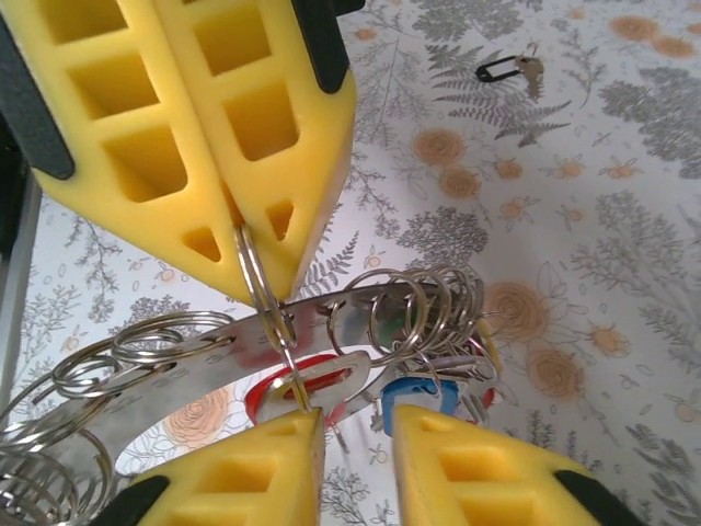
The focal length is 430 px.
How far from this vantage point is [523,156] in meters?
0.324

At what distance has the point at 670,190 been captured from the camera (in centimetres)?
29.4

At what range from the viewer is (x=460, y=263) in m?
0.280

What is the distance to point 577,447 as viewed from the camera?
0.709 ft

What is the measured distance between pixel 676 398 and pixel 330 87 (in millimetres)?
254

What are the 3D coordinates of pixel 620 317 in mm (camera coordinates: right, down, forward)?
(157, 32, 250)

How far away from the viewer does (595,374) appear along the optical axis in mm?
234

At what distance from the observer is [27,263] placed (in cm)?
31.5

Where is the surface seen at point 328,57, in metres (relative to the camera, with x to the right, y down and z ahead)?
(-0.004, -0.033, 0.068)

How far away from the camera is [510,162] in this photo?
32.1cm

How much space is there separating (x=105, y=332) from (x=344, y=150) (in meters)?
0.267

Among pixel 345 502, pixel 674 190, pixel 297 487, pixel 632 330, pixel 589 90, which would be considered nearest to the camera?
pixel 297 487

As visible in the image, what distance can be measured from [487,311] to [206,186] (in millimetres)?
223

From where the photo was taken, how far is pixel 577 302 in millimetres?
257

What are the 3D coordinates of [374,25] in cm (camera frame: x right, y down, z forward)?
(2.1, -24.4, 43.7)

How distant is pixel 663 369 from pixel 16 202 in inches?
18.63

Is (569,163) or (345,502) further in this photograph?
(569,163)

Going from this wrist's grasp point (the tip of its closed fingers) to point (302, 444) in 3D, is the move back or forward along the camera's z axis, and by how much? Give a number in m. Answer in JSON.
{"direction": "back", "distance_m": 0.021}

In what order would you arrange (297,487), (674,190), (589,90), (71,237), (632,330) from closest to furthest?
1. (297,487)
2. (632,330)
3. (674,190)
4. (71,237)
5. (589,90)

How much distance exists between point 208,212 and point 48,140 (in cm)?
2.5

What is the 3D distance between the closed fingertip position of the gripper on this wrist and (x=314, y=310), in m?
0.029

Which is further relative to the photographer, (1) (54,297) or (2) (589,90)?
(2) (589,90)

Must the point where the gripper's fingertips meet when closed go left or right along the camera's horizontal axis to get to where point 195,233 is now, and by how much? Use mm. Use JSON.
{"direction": "left", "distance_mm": 27}

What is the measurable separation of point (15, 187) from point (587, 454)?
45.3cm

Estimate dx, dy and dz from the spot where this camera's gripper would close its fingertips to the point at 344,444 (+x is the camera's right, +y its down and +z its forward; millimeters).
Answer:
(-6, 61, 134)

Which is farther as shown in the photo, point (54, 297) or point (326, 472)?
point (54, 297)

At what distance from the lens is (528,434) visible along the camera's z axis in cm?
22.2
